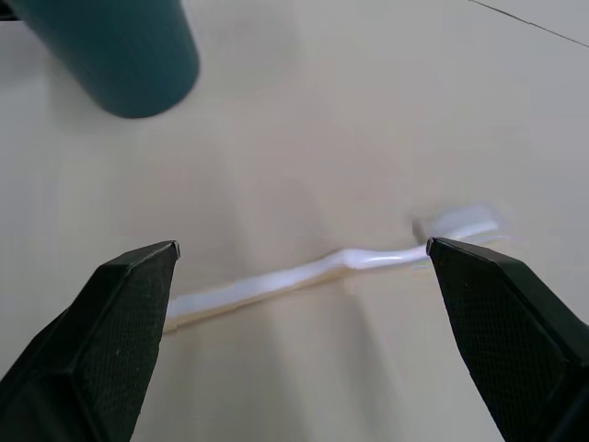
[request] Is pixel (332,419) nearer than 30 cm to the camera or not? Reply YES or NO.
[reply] YES
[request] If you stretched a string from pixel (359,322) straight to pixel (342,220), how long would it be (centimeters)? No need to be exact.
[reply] 4 cm
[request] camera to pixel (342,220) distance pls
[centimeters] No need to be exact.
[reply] 16 cm
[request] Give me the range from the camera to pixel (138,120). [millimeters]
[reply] 201 mm
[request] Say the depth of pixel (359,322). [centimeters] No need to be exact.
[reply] 15 cm
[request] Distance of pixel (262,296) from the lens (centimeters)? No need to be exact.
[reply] 15 cm
